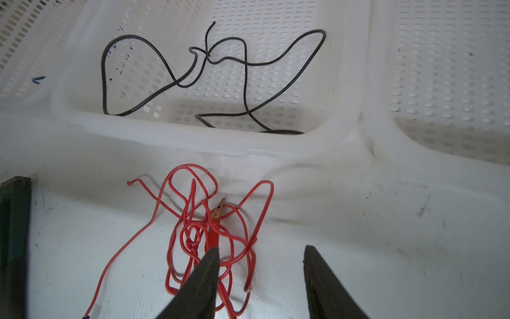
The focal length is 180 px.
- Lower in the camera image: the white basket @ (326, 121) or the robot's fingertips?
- The robot's fingertips.
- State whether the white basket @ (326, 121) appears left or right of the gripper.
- Right.
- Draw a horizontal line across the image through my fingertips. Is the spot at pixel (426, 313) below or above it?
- Below.
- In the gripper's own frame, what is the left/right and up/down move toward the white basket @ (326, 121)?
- 4.0 centimeters to the right, then 5.7 centimeters up.
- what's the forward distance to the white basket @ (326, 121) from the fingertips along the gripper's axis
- 4.0 centimeters.
